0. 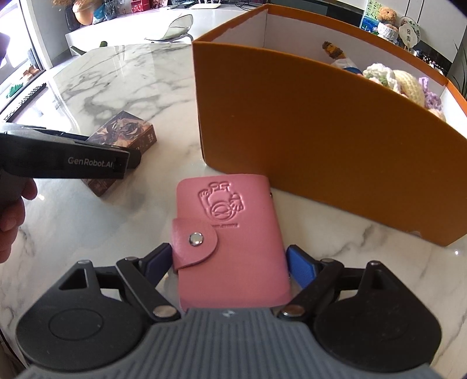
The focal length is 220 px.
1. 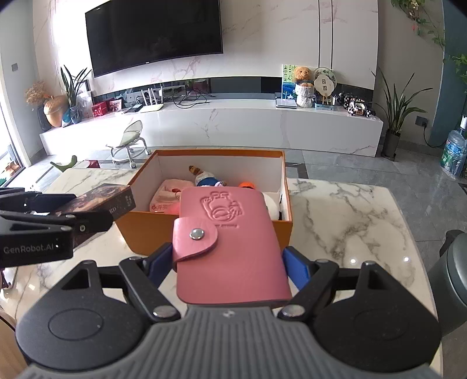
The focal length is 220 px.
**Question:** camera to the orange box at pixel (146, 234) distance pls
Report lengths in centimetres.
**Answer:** 34.5

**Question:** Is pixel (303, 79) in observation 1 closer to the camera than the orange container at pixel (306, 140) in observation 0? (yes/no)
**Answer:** no

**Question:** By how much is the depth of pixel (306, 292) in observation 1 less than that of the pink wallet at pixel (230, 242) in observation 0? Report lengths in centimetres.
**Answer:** 5.6

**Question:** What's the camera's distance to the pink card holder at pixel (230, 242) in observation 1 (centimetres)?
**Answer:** 12.4

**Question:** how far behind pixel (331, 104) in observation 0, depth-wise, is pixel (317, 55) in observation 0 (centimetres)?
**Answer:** 13.4

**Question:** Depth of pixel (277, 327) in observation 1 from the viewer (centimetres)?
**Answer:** 5.1

